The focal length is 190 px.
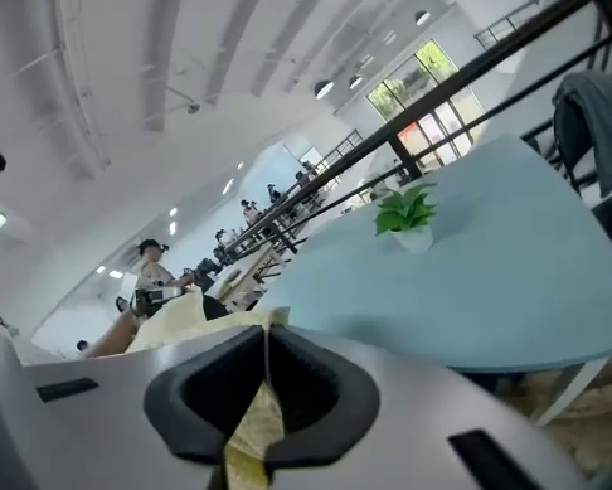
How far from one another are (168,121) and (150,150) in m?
0.68

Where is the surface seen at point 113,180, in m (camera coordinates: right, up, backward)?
(-3.373, 1.128, -2.223)

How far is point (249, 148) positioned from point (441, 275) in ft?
15.96

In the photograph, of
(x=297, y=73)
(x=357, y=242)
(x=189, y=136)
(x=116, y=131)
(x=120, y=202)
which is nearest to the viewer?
(x=357, y=242)

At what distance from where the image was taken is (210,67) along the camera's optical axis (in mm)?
2415

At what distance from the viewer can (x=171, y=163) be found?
9.844ft

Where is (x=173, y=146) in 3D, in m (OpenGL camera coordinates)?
(-2.653, 2.020, -2.986)

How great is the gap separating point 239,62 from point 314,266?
452.0 cm

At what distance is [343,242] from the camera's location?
3.244ft

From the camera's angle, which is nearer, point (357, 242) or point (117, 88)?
point (357, 242)

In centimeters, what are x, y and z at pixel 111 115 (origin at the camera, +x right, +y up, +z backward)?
(-271.2, 187.5, -148.3)

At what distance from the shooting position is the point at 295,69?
4249 mm

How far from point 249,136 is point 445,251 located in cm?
499.9

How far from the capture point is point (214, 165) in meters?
3.64

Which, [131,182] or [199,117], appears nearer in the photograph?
[131,182]

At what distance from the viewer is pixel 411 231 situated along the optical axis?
0.49 metres

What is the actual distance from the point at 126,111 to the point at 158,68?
82.2 centimetres

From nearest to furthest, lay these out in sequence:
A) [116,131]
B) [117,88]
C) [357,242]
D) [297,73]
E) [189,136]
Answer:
[357,242] < [117,88] < [116,131] < [189,136] < [297,73]

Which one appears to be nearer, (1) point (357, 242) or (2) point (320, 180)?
(1) point (357, 242)

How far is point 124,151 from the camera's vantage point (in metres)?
2.24

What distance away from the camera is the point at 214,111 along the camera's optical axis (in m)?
3.56

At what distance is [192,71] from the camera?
7.115ft

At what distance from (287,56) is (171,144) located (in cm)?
363.9
